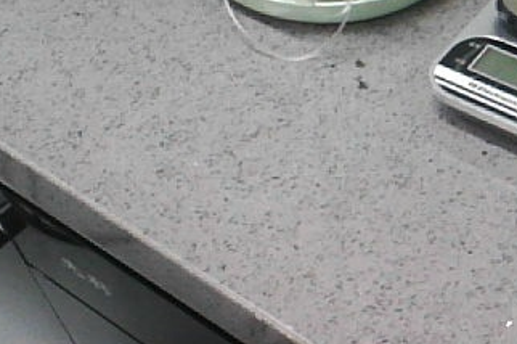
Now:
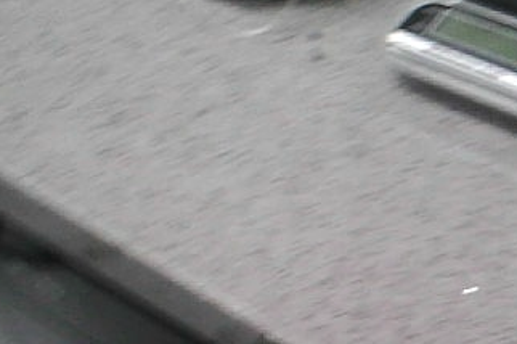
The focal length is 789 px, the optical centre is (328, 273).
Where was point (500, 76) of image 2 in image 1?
out of view
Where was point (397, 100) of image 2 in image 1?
[439, 131]
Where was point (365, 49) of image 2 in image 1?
[408, 78]
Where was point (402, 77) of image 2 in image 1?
[444, 108]
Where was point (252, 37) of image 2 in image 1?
[301, 63]
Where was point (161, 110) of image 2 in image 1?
[213, 133]
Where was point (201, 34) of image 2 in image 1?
[252, 58]
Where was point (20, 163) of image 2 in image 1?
[78, 180]
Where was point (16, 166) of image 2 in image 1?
[75, 183]
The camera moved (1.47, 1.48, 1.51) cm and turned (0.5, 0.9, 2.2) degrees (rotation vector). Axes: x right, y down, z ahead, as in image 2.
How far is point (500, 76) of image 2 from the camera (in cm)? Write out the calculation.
Match in image 1: out of view, so can't triangulate
Depth by eye: about 37.4 cm
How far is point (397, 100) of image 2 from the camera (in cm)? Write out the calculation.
Match in image 1: (439, 131)
Lens distortion: small
With the camera's turn undone = (439, 131) rotated by (-0.5, -0.9, -2.2) degrees = (421, 134)
Disparity in y = 134 - 100 = 34 px
Pixels from centre = 134 - 273 = -139 px
Depth = (focal length * move down - pixels from centre * move ahead) / disparity = (789 * 1.48 - (-139) * 1.51) / 34 = (1167.72 - (-209.89)) / 34 = 1377.61 / 34 = 40.5 cm
